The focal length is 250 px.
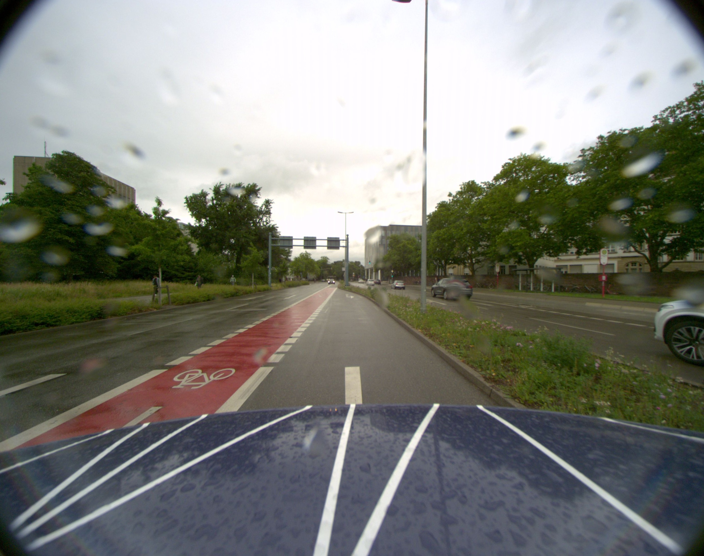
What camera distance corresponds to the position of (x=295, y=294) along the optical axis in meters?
26.4

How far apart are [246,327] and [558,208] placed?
2962cm

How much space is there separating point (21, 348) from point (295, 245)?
28.6m

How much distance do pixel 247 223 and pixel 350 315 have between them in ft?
120

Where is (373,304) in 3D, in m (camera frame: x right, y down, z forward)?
(1.26, 1.48, 15.20)

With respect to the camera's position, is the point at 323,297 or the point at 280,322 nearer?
the point at 280,322

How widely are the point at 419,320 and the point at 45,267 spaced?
87.3ft

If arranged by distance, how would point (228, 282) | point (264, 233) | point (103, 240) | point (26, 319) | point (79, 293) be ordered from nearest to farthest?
1. point (26, 319)
2. point (79, 293)
3. point (103, 240)
4. point (228, 282)
5. point (264, 233)

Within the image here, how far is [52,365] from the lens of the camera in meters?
5.17

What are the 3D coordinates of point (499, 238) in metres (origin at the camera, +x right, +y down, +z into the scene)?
(19.21, -5.59, 32.57)

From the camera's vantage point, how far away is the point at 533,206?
34.3m

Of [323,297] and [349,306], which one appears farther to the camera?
[323,297]

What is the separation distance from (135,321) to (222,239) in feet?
116

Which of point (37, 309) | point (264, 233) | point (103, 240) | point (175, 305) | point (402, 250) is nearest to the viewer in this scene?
point (37, 309)

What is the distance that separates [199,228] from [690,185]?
52.8 metres

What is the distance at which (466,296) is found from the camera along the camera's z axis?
17.0 meters

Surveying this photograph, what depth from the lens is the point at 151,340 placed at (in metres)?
7.18

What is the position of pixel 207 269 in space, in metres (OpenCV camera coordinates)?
(-19.55, -1.53, 33.16)

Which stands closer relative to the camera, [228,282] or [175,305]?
[175,305]

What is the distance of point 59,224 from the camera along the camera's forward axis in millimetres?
19093

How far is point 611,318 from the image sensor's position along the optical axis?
1132cm

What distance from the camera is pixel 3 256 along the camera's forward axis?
20.5m

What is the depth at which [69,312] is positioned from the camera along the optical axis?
8830mm
